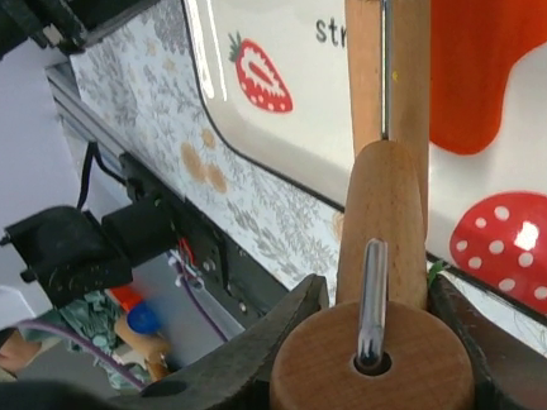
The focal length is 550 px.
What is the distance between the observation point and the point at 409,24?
0.18 meters

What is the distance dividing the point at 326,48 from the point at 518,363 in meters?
0.26

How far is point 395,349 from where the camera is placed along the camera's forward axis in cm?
8.5

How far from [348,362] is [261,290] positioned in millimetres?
447

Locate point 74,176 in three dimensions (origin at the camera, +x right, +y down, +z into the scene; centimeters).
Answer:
(-29.8, -4.3, 90.9)

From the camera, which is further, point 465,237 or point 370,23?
point 465,237

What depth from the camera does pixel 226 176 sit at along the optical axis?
1.592ft

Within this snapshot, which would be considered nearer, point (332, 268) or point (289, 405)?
point (289, 405)

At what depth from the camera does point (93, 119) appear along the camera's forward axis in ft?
2.38

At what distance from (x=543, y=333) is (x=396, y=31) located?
17.5 centimetres

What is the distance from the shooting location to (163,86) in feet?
1.67

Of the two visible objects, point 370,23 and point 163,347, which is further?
point 163,347

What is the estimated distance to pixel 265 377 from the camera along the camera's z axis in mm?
81

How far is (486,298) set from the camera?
28.1 centimetres

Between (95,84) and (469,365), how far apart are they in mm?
634

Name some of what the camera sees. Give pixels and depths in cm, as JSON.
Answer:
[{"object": "drum", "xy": [388, 71], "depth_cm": 18.1}, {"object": "dough", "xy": [488, 32], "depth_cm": 21.7}]

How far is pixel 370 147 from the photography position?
0.576 ft

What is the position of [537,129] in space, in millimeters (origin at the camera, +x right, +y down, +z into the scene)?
(110, -32, 215)
